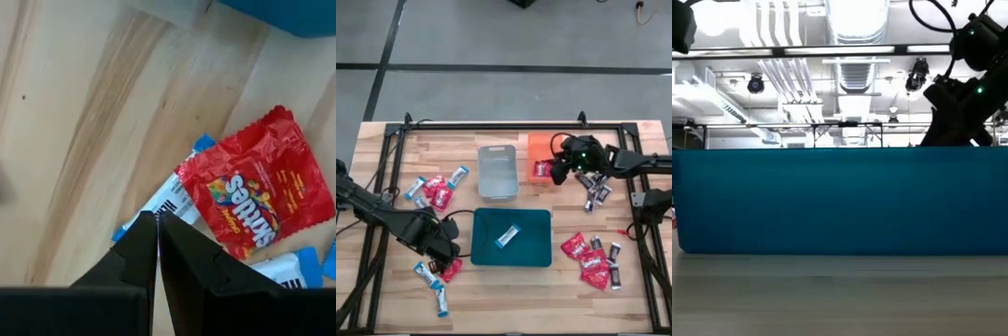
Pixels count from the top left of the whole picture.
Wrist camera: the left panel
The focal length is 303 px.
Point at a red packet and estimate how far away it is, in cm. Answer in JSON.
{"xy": [257, 183], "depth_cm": 17.5}
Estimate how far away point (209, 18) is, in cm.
17.3
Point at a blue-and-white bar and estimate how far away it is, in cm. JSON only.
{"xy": [166, 201], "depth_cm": 18.9}
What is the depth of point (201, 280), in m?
0.060
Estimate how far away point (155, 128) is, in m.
0.190
